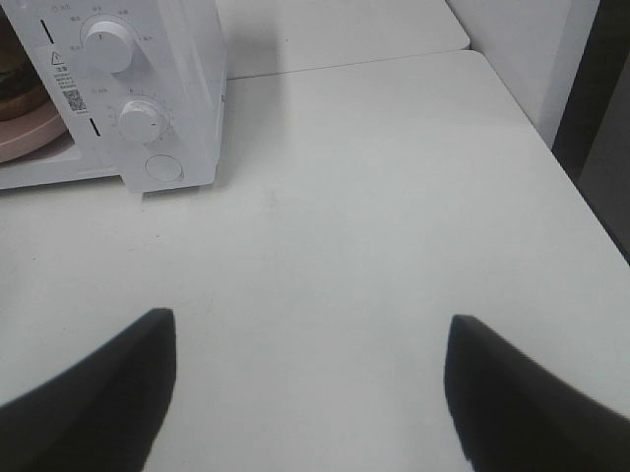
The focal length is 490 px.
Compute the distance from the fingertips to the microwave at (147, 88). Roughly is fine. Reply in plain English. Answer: 374 millimeters, roughly.
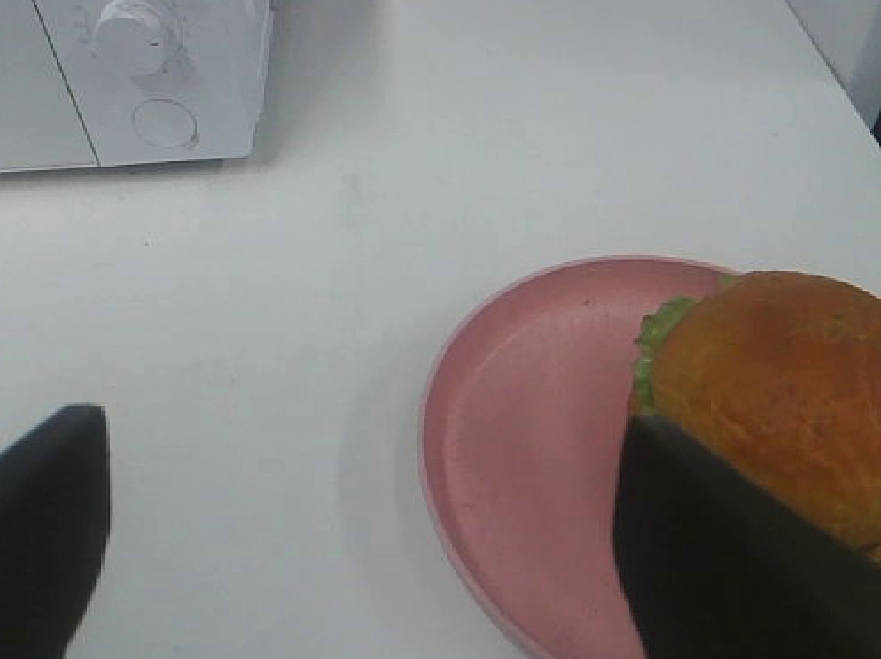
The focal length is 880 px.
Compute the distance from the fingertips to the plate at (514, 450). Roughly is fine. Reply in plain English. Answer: 286 millimeters, roughly.
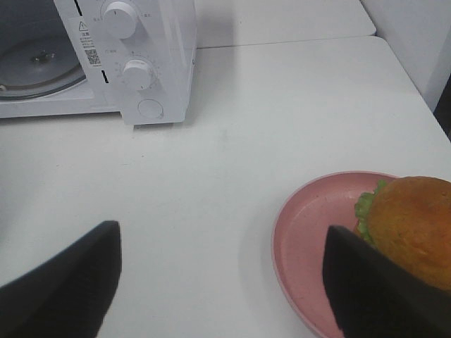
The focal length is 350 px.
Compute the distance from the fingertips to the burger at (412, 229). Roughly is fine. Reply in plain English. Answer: 225 millimeters, roughly.
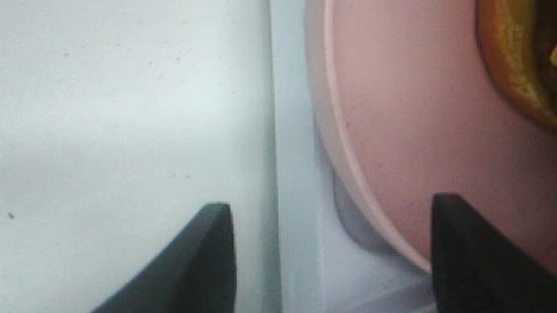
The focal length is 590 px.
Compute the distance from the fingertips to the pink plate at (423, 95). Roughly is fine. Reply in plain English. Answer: 115 millimeters, roughly.
